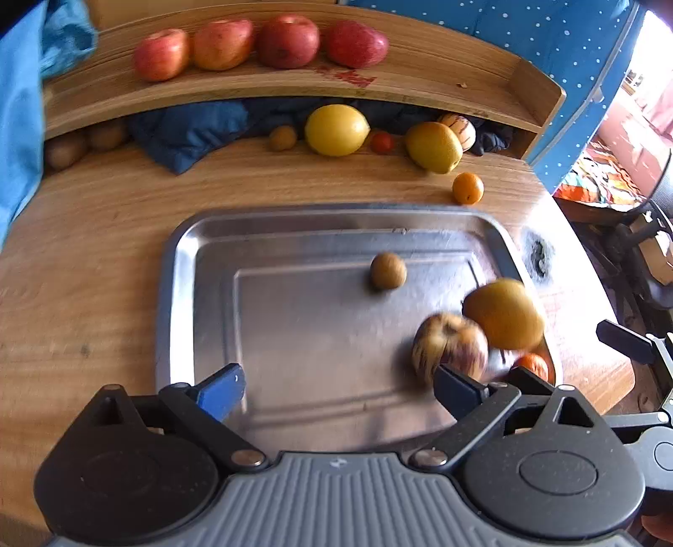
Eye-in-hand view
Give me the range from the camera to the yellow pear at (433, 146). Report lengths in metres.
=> Approximately 0.283 m.
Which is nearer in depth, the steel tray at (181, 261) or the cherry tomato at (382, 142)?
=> The steel tray.
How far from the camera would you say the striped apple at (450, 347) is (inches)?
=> Approximately 6.8 in.
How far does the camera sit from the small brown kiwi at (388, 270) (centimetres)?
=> Approximately 22.0 cm.
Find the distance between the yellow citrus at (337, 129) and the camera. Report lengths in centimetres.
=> Approximately 26.6 cm.
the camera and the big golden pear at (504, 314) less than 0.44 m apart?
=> Yes.
